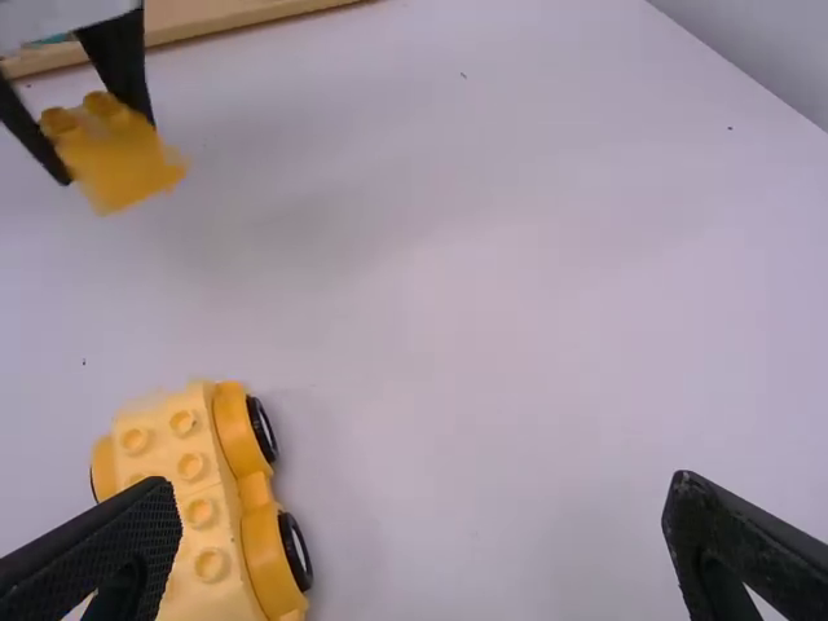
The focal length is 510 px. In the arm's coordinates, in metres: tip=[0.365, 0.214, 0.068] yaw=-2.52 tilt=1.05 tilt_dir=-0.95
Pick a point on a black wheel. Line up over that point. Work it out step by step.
Black wheel: pixel (298, 555)
Spot straight below the gripper: (419, 578)
Offset right in the picture ≈ -0.040 m
Offset up in the picture ≈ 0.004 m
Picture right, in the arm's axes = (cos(yaw), sin(yaw)) = (cos(-2.52), sin(-2.52)) = (-0.813, -0.582)
Picture up, in the arm's axes = (-sin(yaw), cos(yaw)) = (0.582, -0.813)
Move = offset right * picture right + offset up * picture up = -0.040 * (-0.813, -0.582) + 0.004 * (0.582, -0.813) = (0.035, 0.020) m
Target = tip + move = (0.365, 0.214) + (0.035, 0.020) = (0.400, 0.234) m
Length of the move = sqrt(0.035^2 + 0.020^2) = 0.040 m
Already lined up (within 0.02 m)? 0.040 >= 0.02, so no
